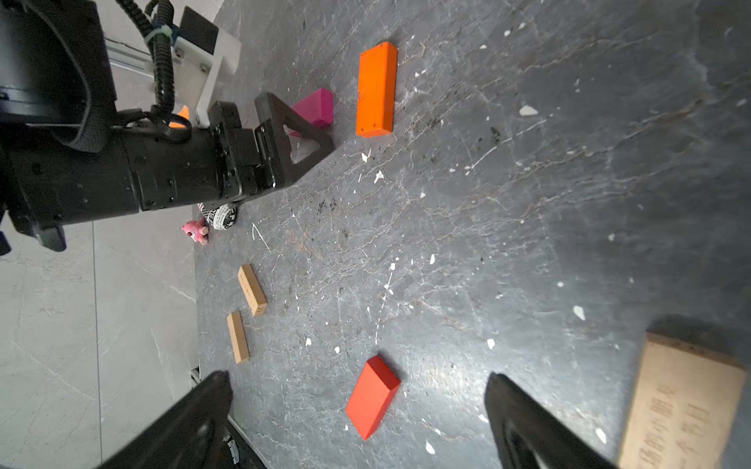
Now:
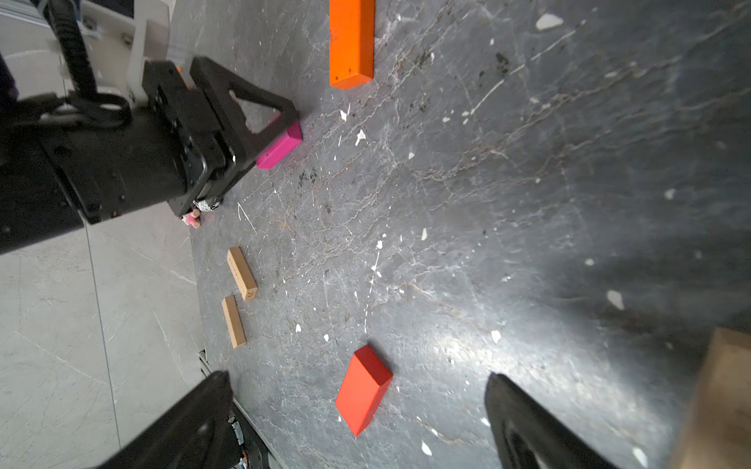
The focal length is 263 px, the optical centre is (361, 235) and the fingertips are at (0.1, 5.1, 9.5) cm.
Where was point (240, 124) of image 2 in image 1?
[285, 154]
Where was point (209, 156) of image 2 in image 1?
[246, 186]
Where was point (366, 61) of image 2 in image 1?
[388, 119]
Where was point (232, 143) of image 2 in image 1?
[275, 170]
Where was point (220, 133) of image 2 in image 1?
[258, 167]
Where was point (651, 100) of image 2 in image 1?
[596, 172]
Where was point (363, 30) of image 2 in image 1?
[387, 96]
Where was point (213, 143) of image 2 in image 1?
[251, 174]
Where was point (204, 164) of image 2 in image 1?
[240, 190]
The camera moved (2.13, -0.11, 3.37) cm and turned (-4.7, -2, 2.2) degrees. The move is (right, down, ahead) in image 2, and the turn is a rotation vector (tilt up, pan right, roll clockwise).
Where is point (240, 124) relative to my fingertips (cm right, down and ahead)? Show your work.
In image 1: (285, 154)
Lens distortion: small
Without the rotation = (285, 154) rotated by (4.7, 2, -2.2) degrees = (289, 134)
Shift in x = 289 − 240 = 49 px
Pixels from centre = 289 − 361 = -72 px
Depth = (focal length × move right − pixels from centre × move ahead) / shift = (263 × 2.13 − (-72) × 3.37) / 49 = (560.19 − (-242.64)) / 49 = 802.83 / 49 = 16.4 cm
Right of the camera ≈ -7.6 cm
Down from the camera ≈ -6.4 cm
Offset = (right, down, depth) − fingertips = (-7.6, -6.4, 16.4) − (0.1, 5.1, 9.5) = (-7.7, -11.5, 6.9) cm
Between the fingers? no
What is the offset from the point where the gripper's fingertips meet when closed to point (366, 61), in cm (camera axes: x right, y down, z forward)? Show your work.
In image 1: (388, 119)
Lens distortion: small
Without the rotation = (388, 119) rotated by (4.7, 2, -2.2) degrees = (394, 90)
Shift in y = 90 − 61 = 29 px
Pixels from centre = 90 − 235 = -145 px
Depth = (focal length × move down − pixels from centre × move ahead) / shift = (263 × (-0.11) − (-145) × 3.37) / 29 = (-28.93 − (-488.65)) / 29 = 459.72 / 29 = 15.9 cm
Right of the camera ≈ 0.3 cm
Down from the camera ≈ -9.8 cm
Offset = (right, down, depth) − fingertips = (0.3, -9.8, 15.9) − (0.1, 5.1, 9.5) = (0.2, -14.9, 6.4) cm
Between the fingers? no
